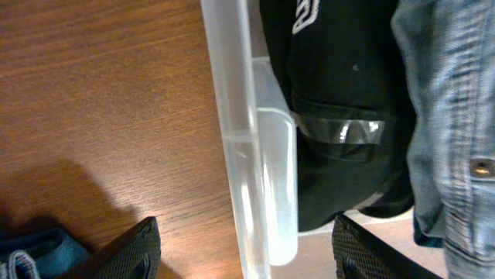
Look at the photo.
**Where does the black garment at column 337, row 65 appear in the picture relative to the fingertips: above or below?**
above

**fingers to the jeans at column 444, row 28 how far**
11.4 cm

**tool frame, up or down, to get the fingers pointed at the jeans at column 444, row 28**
up

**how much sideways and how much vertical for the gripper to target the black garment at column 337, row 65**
right 4.6 cm / up 5.0 cm

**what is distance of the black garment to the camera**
12.6 cm

